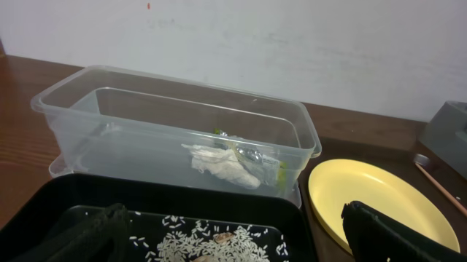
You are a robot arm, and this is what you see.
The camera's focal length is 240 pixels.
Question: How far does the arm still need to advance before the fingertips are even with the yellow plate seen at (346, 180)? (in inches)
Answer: 8.9 in

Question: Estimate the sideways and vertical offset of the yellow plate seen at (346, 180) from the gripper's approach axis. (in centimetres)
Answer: right 17.3 cm; down 15.9 cm

